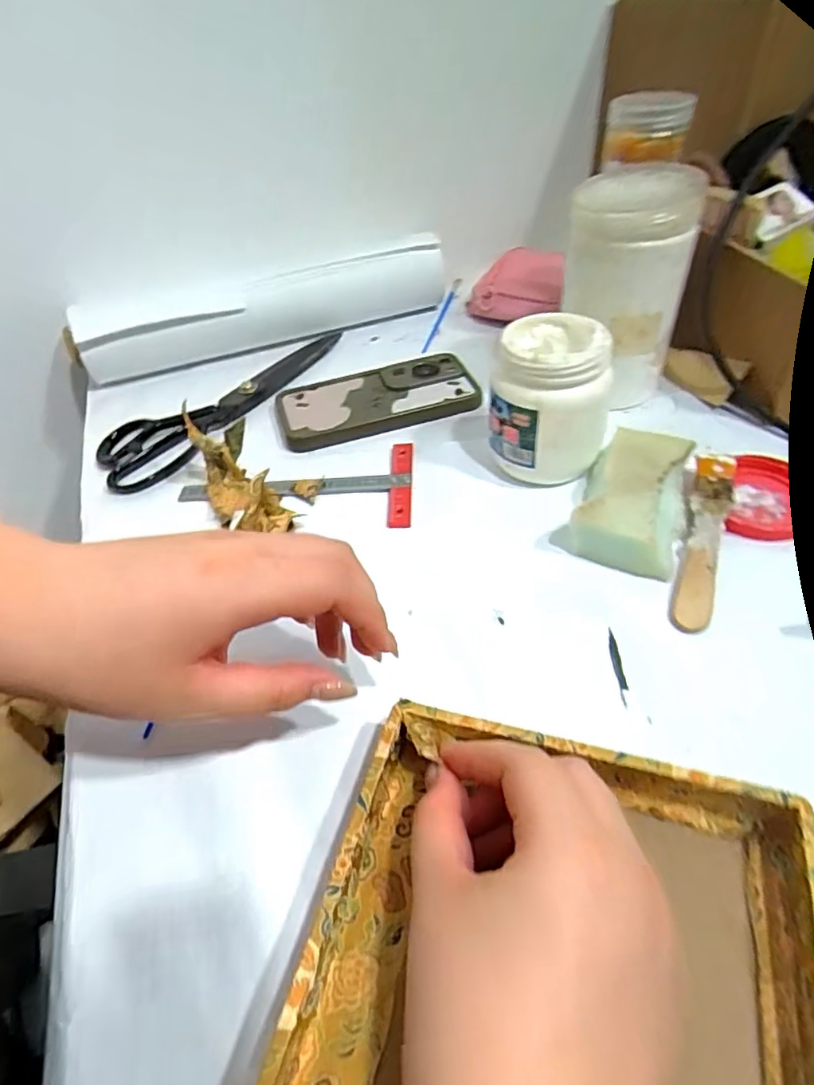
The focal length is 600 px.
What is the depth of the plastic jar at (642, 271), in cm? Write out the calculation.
Edge pixels: (658, 162), (610, 409)
Real size across the view ≈ 18.4 cm
Size in pixels = √((658 − 610)² + (409 − 162)²) = 252 px
Depth = focal length × real size / size in pixels = 600 × 18.4 / 252 = 43.8 cm
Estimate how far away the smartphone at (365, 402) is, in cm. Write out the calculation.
Edge pixels: (278, 425), (473, 377)
Real size across the view ≈ 16.6 cm
Size in pixels = √((473 − 278)² + (425 − 377)²) = 201 px
Depth = focal length × real size / size in pixels = 600 × 16.6 / 201 = 49.6 cm
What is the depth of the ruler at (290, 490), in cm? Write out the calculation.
Edge pixels: (182, 487), (412, 487)
Real size across the view ≈ 16.5 cm
Size in pixels = 412 − 182 = 230 px
Depth = focal length × real size / size in pixels = 600 × 16.5 / 230 = 43.0 cm
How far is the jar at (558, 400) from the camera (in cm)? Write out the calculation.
Edge pixels: (550, 313), (550, 487)
Real size across the view ≈ 11.6 cm
Size in pixels = 487 − 313 = 174 px
Depth = focal length × real size / size in pixels = 600 × 11.6 / 174 = 40.0 cm
